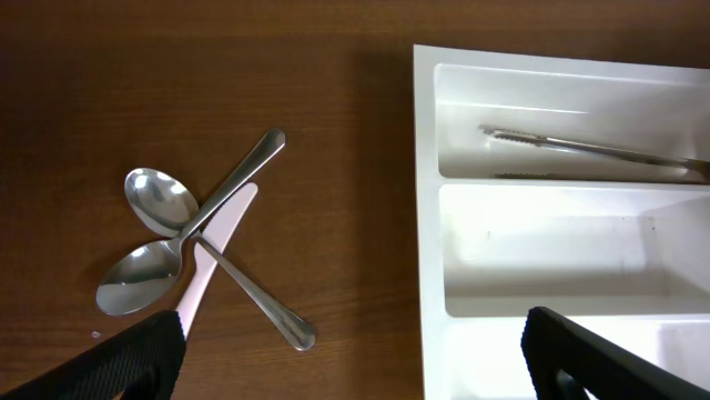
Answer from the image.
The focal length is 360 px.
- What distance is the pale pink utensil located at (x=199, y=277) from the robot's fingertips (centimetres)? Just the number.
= 22.3
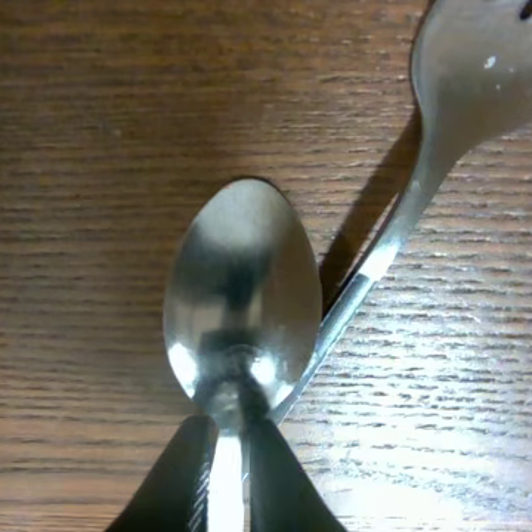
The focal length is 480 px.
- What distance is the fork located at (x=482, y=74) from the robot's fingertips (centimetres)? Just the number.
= 7.9
